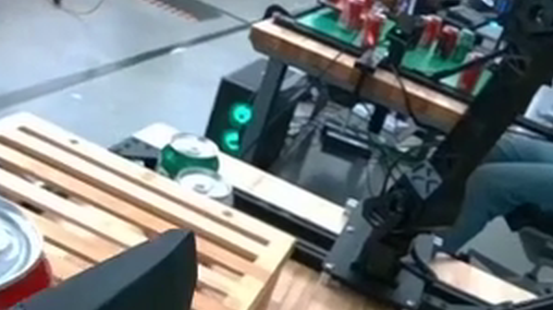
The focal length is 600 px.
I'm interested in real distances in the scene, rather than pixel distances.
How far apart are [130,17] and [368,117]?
2.037 meters

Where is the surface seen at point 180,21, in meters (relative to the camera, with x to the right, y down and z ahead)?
(-0.670, -0.960, 4.423)

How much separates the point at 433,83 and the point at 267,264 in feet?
4.583

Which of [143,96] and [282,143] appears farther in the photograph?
[143,96]

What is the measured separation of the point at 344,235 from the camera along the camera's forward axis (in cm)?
78.7

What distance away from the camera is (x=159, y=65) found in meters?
3.566

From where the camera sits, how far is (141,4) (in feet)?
14.724

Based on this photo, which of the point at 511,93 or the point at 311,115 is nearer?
the point at 511,93

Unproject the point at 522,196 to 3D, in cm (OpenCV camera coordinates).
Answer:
(79.7, 13.5, 185.4)

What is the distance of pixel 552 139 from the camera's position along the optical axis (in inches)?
72.67

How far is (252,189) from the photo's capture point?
888 mm

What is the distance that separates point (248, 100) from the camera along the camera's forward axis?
2208mm

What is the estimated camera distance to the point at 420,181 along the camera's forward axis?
0.670 meters

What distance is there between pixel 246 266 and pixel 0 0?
3780 mm

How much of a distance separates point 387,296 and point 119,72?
283.3 centimetres

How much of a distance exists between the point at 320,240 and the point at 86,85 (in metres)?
2.494

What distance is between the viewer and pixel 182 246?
0.103 metres

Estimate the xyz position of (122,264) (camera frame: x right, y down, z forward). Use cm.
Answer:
(-2.2, 1.6, 9.2)

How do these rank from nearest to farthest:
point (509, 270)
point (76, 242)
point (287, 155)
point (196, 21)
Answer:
point (76, 242)
point (509, 270)
point (287, 155)
point (196, 21)

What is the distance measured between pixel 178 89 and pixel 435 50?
1.757 metres

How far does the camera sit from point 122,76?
328.1 cm

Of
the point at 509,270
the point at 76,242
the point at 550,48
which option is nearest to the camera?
the point at 76,242
